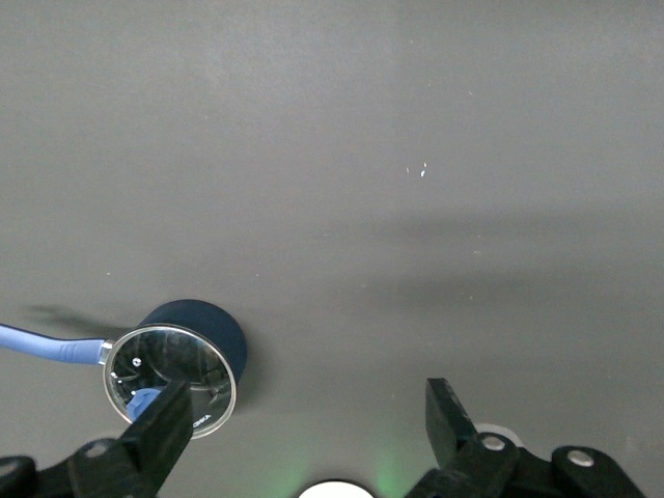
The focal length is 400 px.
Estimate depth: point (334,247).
53 cm.
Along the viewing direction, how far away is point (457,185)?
50 cm.
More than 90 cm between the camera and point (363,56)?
No.
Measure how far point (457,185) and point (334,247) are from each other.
17 cm.
